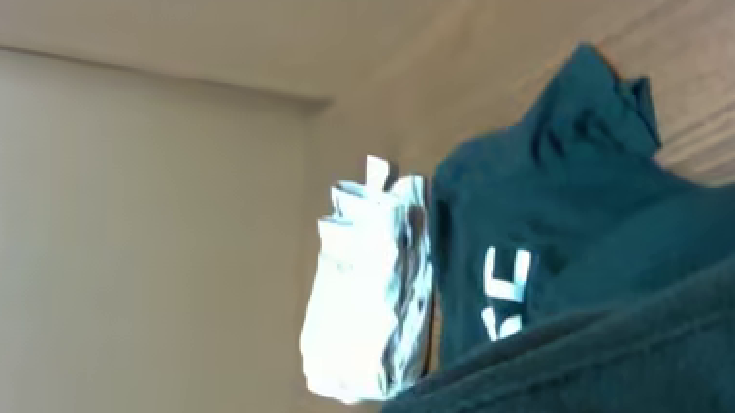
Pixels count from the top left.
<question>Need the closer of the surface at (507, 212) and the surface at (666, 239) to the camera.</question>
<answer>surface at (666, 239)</answer>
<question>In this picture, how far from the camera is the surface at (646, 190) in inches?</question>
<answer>18.2</answer>
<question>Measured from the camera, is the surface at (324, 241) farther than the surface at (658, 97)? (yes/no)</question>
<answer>yes</answer>
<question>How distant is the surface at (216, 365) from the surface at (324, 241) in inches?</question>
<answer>12.2</answer>
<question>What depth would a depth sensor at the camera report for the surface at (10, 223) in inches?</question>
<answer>35.9</answer>
